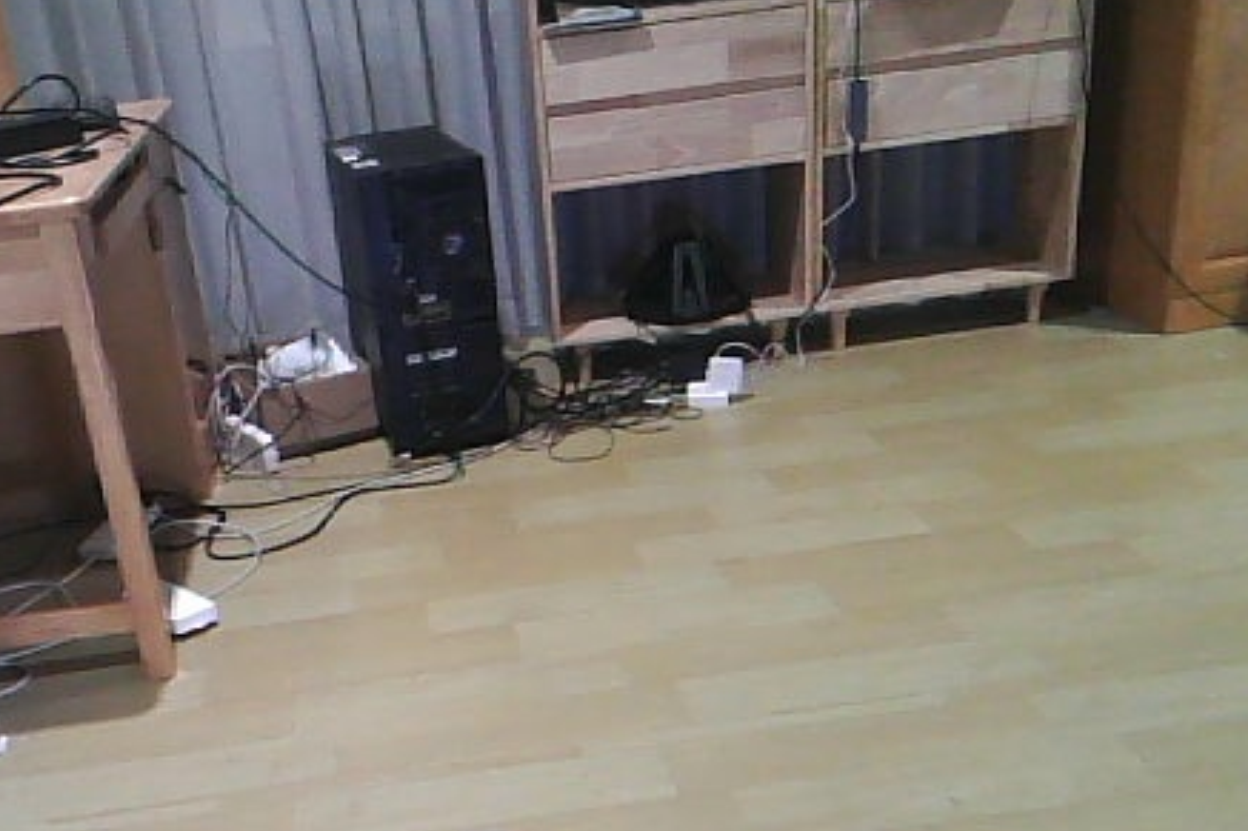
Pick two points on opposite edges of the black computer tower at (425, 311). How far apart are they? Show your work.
Physical span ≈ 68.1 cm
Opposite edges: (400, 129), (445, 452)
Apparent span = √((445 - 400)² + (452 - 129)²) = 326 px
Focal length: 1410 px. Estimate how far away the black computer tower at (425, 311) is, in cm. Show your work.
Depth = focal length × physical span / apparent span = 1410 × 68.1 / 326 = 294.5 cm
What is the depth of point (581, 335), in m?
3.219
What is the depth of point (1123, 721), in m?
1.778
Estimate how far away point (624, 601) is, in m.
2.236
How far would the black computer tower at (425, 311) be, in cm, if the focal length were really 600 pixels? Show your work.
Depth = focal length × physical span / apparent span = 600 × 68.1 / 326 = 125.3 cm
